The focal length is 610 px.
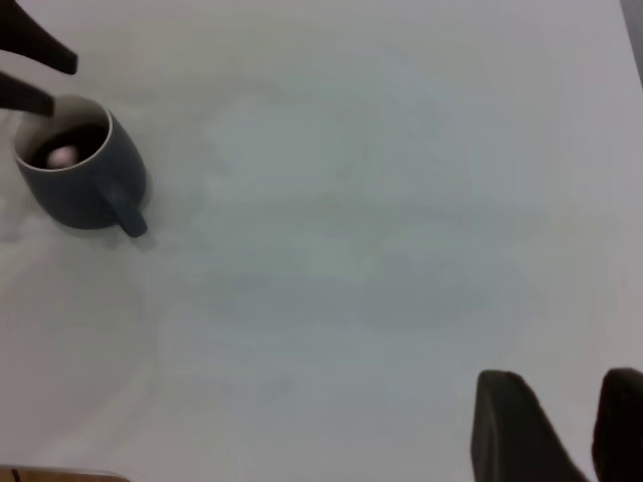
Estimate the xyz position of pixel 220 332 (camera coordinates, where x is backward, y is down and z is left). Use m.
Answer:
(-0.502, 0.071, 0.078)

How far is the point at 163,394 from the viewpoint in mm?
477

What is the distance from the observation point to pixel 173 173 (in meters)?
0.581

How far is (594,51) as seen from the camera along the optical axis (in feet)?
2.188

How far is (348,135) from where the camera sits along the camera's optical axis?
606mm

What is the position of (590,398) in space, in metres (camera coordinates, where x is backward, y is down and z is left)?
(-0.480, 0.119, -0.213)

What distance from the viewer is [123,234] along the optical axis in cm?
54.8

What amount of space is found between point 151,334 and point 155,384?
0.137 feet

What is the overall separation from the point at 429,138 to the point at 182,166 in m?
0.243

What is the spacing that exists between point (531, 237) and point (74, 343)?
0.401m

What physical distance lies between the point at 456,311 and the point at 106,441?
0.294 meters

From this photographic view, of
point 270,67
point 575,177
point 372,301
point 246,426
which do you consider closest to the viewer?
point 246,426

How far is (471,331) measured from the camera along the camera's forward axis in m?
0.506

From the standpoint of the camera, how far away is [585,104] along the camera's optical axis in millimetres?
629

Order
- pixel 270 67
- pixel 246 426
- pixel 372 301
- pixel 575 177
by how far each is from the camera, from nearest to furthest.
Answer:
pixel 246 426 < pixel 372 301 < pixel 575 177 < pixel 270 67

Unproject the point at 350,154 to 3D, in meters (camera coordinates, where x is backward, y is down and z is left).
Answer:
(-0.595, -0.090, -0.033)

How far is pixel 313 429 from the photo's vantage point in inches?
18.33

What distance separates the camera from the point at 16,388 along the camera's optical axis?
1.569 ft

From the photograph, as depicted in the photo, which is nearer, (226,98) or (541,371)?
(541,371)

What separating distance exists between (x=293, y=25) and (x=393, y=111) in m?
0.161

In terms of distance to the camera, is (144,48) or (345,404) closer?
(345,404)

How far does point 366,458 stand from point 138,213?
273 mm

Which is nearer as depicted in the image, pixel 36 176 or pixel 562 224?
pixel 36 176
